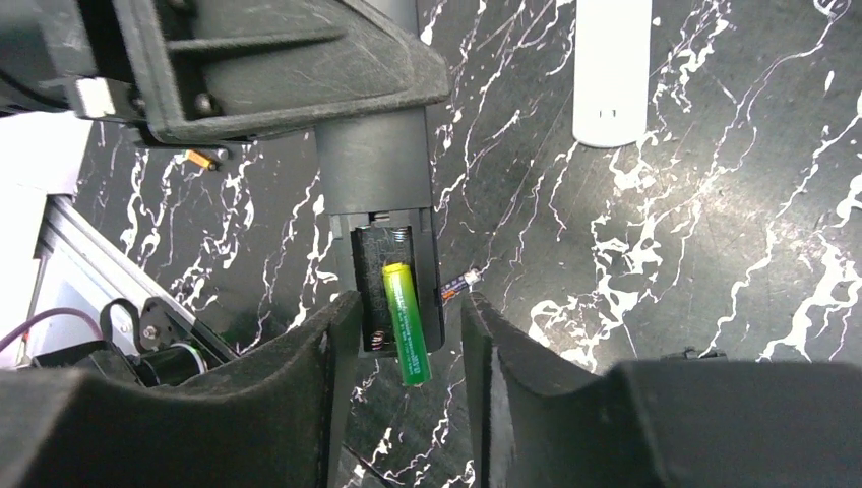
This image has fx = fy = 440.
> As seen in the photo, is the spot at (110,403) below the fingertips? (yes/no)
Yes
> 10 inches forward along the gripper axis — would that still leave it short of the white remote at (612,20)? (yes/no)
No
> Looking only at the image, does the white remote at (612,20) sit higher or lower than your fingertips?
Higher
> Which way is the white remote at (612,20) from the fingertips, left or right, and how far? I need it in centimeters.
right 12.7
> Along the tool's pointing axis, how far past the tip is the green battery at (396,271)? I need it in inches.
0.3
